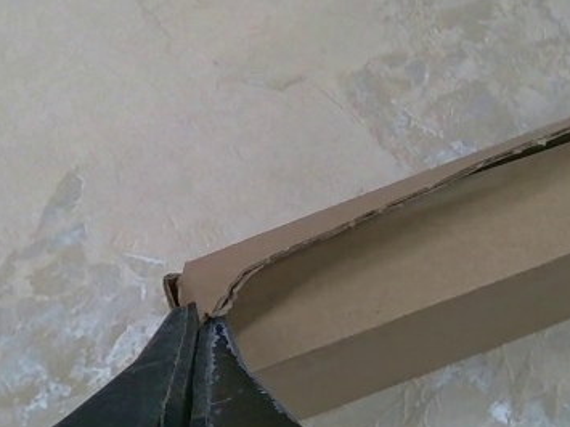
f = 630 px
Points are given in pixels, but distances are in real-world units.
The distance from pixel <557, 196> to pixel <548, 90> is 0.212 m.
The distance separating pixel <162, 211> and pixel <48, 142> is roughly 0.071 m.
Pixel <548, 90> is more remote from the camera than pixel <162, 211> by 0.051 m.
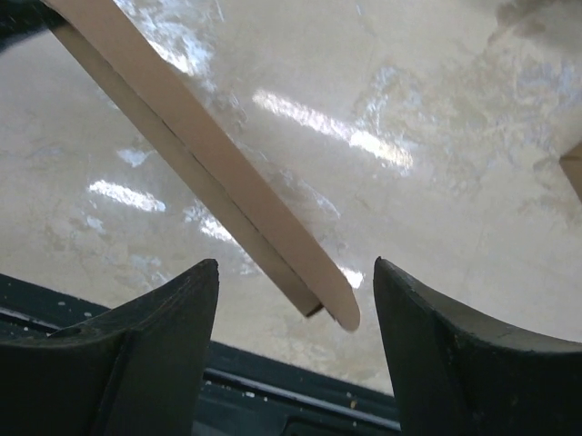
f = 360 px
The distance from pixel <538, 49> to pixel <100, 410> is 0.400 m.
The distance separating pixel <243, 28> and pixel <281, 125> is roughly 0.083 m.
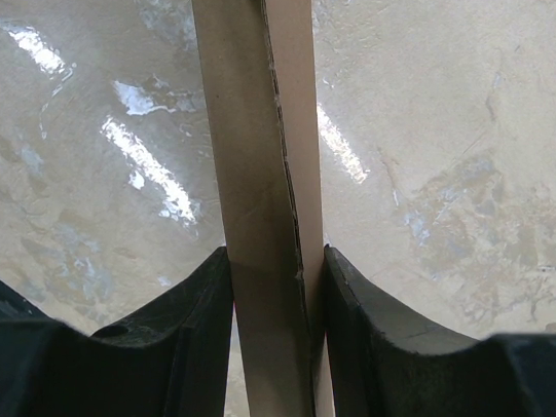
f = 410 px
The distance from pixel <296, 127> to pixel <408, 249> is 0.205 m.
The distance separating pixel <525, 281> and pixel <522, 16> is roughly 0.197 m.
